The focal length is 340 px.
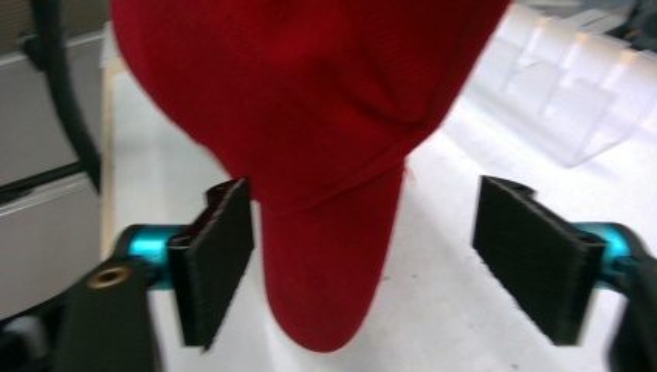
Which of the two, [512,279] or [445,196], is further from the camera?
[445,196]

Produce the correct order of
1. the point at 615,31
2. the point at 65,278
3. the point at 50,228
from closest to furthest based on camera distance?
the point at 65,278 → the point at 50,228 → the point at 615,31

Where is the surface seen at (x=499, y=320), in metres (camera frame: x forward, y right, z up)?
(0.193, 0.099, -0.078)

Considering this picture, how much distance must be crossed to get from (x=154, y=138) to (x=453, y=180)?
0.287 meters

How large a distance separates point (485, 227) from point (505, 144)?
223 millimetres

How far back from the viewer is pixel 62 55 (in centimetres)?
26.4

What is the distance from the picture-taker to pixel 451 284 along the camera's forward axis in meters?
0.209

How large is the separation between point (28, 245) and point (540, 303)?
1460 millimetres

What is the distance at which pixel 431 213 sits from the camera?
246mm

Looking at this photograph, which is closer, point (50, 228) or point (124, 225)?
point (124, 225)

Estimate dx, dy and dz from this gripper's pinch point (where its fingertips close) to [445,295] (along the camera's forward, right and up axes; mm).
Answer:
(93, 63, -61)

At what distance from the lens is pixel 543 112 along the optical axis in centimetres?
25.9

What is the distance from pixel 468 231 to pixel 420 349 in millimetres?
88

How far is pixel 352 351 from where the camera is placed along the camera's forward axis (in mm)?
190

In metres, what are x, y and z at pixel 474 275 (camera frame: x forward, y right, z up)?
(0.212, 0.092, -0.057)

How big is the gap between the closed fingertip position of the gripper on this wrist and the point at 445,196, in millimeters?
163

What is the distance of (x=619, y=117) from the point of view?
0.880 ft

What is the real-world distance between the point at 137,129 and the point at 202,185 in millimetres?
127

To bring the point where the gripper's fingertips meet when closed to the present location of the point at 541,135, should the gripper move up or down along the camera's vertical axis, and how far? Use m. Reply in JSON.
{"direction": "up", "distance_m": 0.047}

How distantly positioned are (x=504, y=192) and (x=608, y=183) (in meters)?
0.230

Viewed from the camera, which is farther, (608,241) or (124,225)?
(124,225)

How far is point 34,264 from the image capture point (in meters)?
1.041

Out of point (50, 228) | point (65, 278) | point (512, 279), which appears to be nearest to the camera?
point (512, 279)

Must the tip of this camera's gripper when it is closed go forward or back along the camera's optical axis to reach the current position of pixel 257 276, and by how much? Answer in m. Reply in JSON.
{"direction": "forward", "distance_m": 0.115}

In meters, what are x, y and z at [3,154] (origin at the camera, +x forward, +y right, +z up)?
(1.470, -1.425, 0.137)

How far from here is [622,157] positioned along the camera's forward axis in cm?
26.4

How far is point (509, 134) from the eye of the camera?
0.962 feet
